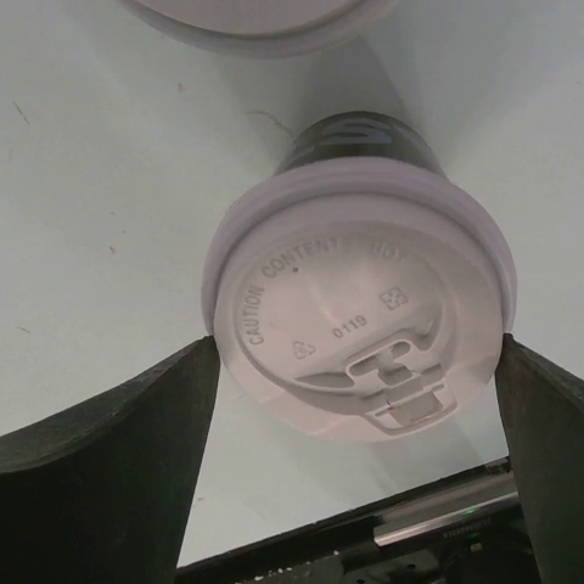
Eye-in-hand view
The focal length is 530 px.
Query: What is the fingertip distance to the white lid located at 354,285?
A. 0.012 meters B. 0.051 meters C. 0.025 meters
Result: C
